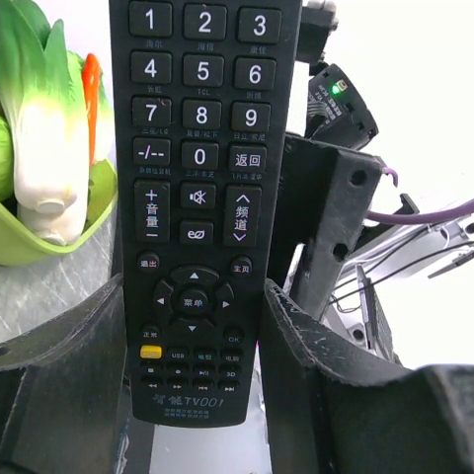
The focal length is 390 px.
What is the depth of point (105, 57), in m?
0.694
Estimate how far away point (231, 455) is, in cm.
68.5
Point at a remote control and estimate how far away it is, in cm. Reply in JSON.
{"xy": [204, 69], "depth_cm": 10.0}
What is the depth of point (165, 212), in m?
0.114
